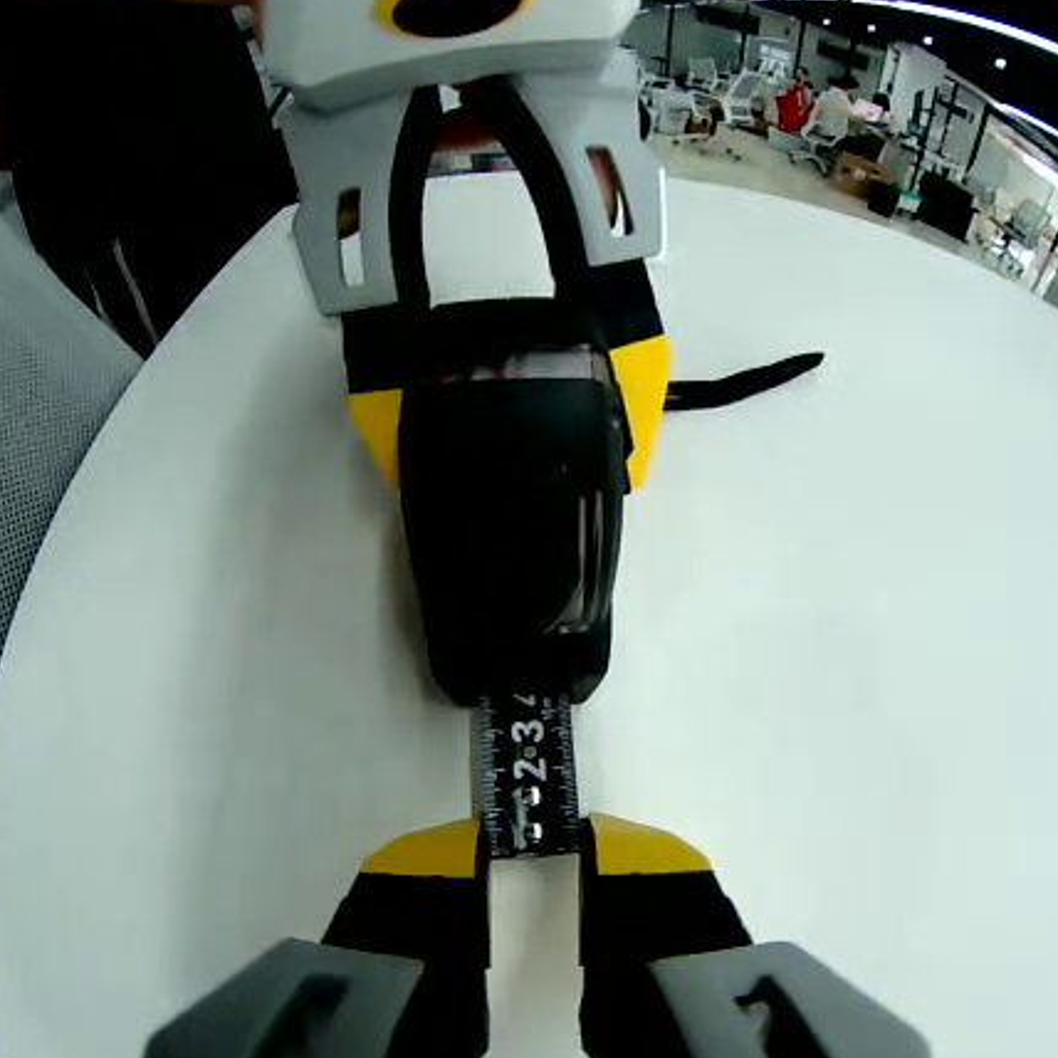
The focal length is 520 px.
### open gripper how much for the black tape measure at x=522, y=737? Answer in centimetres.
2.3

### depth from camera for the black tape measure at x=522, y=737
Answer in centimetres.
11.9

